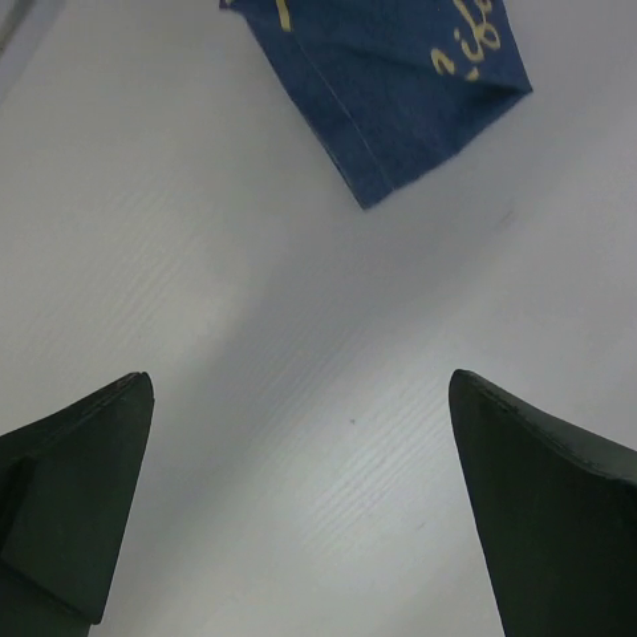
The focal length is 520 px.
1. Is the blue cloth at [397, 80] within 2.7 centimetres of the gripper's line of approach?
No
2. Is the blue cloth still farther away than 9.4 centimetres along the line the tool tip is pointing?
Yes
